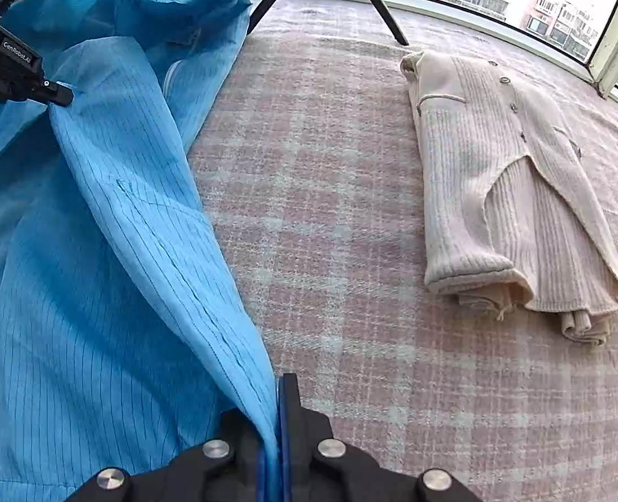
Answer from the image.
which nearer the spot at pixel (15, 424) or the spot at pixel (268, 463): The spot at pixel (268, 463).
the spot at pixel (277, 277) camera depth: 9.0 inches.
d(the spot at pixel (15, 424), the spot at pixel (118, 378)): 3.4 inches.
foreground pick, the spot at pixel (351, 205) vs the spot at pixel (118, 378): The spot at pixel (118, 378).
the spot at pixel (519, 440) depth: 6.9 inches.
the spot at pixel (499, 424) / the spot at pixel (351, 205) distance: 7.5 inches.
